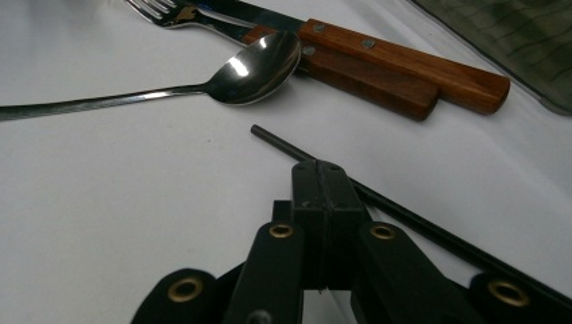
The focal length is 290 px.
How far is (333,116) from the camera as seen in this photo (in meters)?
0.131

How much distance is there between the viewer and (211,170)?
0.122 metres

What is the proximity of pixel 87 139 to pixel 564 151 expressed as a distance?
0.202 m

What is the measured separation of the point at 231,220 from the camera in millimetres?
111

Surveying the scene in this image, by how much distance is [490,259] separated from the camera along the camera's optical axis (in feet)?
0.306

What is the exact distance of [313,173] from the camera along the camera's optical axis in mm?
90

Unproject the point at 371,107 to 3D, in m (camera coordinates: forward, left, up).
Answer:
(0.131, -0.038, 0.024)

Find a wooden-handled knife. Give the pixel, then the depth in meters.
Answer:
(417,64), 0.127 meters

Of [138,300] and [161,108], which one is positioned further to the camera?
[161,108]

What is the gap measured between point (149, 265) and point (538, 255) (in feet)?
0.434

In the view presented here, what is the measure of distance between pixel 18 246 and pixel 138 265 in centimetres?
5.2

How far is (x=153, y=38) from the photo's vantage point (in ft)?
0.561

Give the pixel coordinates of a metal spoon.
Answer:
(256,68)

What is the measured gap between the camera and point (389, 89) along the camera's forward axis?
123 mm

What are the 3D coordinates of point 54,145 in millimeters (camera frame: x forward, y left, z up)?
(138, 109, 8)

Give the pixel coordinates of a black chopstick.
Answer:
[273,142]

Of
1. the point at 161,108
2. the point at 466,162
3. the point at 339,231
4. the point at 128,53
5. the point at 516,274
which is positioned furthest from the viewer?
the point at 128,53

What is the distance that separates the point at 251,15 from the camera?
0.162 meters

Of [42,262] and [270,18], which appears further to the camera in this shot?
[270,18]

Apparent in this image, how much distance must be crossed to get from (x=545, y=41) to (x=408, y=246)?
0.112 m
